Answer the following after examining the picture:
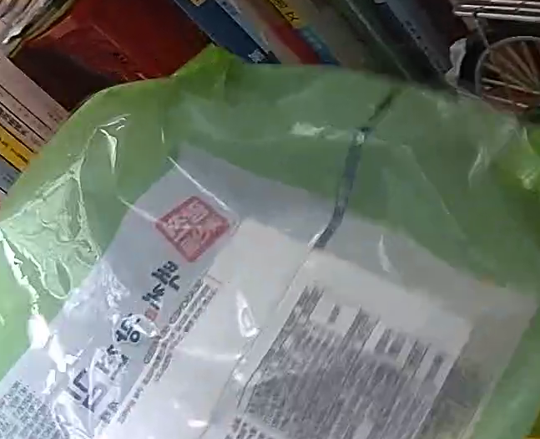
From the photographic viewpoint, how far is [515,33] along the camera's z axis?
0.560 ft

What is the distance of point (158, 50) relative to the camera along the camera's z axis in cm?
34.9

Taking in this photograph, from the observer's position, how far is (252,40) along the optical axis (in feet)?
1.01

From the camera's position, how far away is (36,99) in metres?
0.50

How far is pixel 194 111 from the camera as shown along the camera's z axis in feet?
0.77

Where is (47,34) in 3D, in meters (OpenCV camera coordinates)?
(-0.155, -0.129, 0.397)

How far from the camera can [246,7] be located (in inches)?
11.32

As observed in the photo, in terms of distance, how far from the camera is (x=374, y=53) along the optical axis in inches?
11.89

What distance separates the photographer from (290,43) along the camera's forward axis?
0.30 m

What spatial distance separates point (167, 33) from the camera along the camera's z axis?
0.34 meters

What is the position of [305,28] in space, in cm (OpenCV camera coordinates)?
(1.4, -9.3, 29.5)
